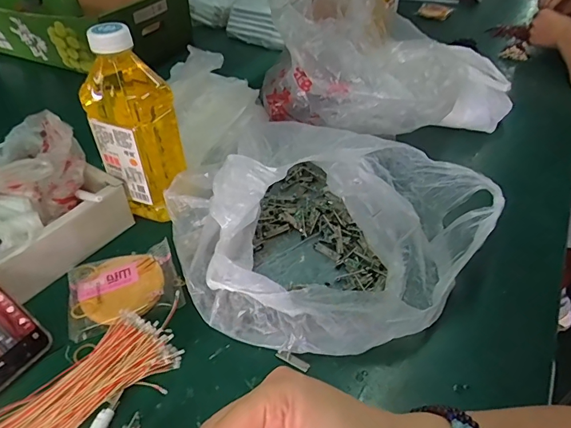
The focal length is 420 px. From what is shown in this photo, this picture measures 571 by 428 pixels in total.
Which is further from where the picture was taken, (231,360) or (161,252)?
(161,252)

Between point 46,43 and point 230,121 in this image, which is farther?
point 46,43

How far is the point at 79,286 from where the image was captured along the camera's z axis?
0.445 m

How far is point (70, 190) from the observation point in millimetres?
496

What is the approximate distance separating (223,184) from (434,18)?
0.963 m

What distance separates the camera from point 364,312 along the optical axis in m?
0.378

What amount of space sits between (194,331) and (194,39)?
87.6cm

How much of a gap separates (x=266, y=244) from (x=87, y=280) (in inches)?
7.79

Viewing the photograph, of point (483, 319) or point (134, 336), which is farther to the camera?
point (483, 319)

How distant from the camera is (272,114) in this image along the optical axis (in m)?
0.658

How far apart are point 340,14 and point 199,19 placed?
55.4 centimetres

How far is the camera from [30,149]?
21.66 inches

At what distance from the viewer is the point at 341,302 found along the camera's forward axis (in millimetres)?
380

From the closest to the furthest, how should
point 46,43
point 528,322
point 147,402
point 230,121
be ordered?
point 147,402
point 528,322
point 230,121
point 46,43

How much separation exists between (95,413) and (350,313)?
0.747ft

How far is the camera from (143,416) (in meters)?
0.350

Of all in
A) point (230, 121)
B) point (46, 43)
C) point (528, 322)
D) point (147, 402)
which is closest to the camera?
point (147, 402)

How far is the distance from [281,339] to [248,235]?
0.111 metres

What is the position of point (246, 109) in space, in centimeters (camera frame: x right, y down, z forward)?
(-5.6, -15.2, 61.6)

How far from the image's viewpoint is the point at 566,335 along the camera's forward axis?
1.355 meters

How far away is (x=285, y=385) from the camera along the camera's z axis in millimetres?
201

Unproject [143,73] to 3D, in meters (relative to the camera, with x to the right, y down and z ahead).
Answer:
(-0.148, -0.146, 0.440)

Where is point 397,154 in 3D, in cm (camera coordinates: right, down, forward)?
(13.6, -7.3, 51.3)
